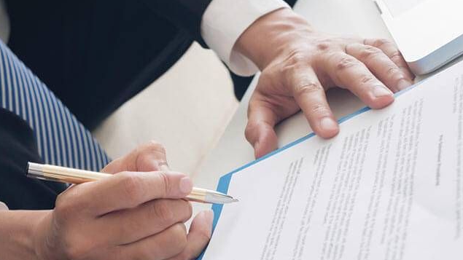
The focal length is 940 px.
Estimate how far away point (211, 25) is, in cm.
75.1
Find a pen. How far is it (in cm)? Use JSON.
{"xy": [95, 177], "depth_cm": 57.8}
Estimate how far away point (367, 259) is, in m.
0.483
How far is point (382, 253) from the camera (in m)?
0.481
